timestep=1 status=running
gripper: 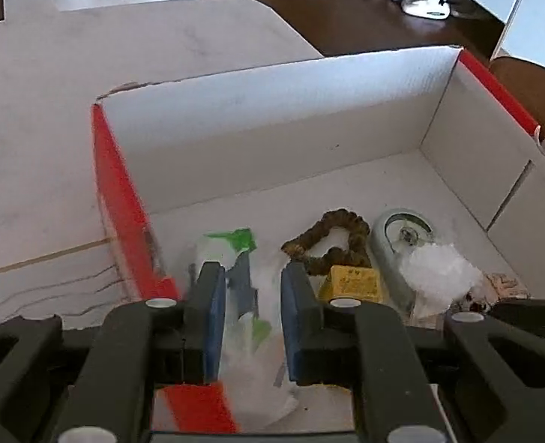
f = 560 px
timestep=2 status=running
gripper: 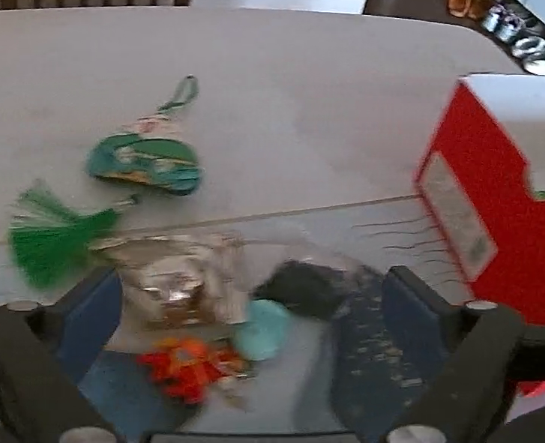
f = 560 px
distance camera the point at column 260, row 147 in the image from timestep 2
462mm
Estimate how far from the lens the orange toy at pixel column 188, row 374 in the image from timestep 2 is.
309mm
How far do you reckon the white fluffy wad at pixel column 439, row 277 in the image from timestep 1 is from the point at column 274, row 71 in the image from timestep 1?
168mm
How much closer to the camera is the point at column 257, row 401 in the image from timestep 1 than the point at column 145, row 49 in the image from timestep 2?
234mm
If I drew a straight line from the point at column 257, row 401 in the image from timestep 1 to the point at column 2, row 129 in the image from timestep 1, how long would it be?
301mm
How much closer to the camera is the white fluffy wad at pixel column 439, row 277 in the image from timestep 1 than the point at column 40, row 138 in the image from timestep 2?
72mm
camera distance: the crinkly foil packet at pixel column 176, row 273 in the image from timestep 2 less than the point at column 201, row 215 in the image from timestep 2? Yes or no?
yes
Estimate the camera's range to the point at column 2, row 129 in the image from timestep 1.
419mm
